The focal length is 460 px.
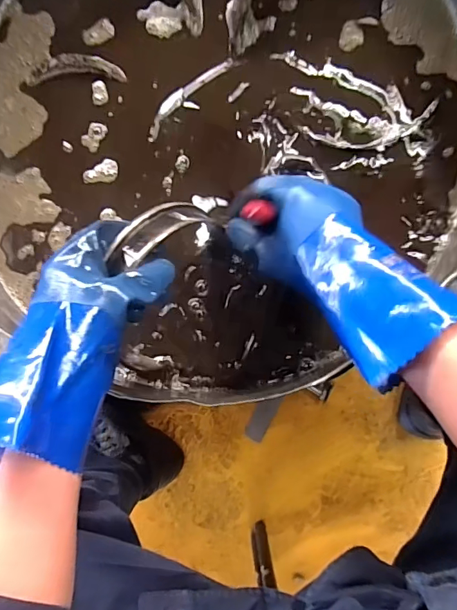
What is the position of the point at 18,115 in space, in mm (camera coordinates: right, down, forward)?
(-245, -219, 543)

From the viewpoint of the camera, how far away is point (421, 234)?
48.2cm

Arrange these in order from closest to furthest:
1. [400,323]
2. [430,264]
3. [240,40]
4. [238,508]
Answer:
[400,323], [430,264], [240,40], [238,508]

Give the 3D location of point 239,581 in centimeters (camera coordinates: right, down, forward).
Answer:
(1.8, 48.2, 77.5)

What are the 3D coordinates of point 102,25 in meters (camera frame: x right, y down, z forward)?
(-0.144, -0.318, 0.543)

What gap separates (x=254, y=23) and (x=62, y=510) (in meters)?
0.517

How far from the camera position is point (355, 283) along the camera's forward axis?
33.0 cm

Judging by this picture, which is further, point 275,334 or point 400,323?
point 275,334

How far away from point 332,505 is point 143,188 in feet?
1.972

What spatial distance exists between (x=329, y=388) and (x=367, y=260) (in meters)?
0.494

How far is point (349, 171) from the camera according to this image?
496 mm

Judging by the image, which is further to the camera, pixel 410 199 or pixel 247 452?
pixel 247 452

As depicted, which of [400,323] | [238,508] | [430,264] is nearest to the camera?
[400,323]

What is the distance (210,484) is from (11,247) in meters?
0.517

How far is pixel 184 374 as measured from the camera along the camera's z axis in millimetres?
496

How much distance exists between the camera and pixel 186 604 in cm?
39.9

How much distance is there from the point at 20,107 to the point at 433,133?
458 mm

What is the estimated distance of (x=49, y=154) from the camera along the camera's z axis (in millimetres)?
537

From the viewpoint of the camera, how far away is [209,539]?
0.787 metres

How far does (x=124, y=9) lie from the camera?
1.781ft

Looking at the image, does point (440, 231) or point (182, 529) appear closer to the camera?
point (440, 231)

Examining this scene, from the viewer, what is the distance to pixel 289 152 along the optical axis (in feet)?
1.658

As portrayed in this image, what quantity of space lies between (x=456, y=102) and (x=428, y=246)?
0.151 metres
